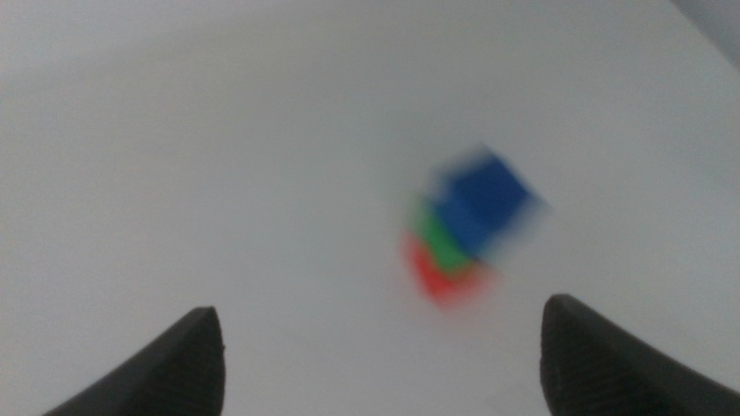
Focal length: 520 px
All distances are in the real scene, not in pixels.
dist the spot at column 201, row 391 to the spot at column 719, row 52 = 91.5 centimeters
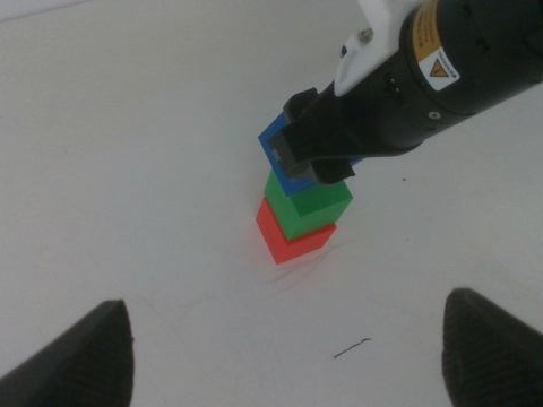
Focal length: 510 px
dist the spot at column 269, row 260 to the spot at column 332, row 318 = 7.9 centimeters
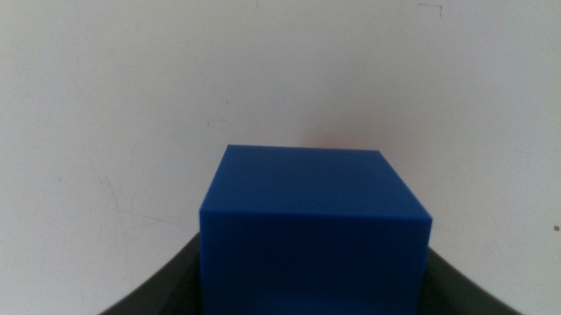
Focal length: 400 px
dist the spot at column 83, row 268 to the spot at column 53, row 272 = 2.2 centimeters
